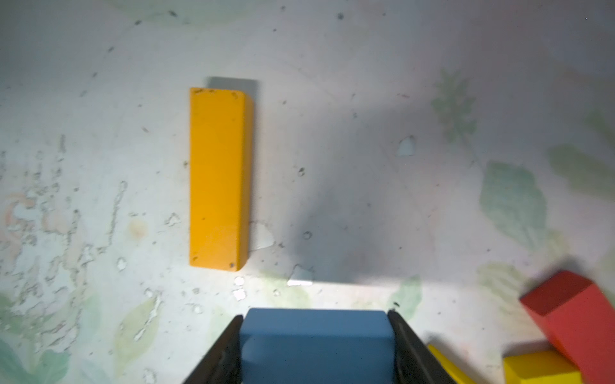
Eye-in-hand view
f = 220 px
the amber block at 217,176-to-surface at 189,337 depth gap - 3.3 cm
closer to camera (the short blue block at 316,345 vs the surface at 367,304) - the short blue block at 316,345
point-to-point distance the amber block at 217,176–the short blue block at 316,345 - 8.7 cm
distance between the surface at 302,35 and the surface at 409,149 - 8.2 cm
3D distance between the surface at 367,304 and the surface at 189,337 - 12.1 cm
the surface at 302,35 depth value - 11.7 cm
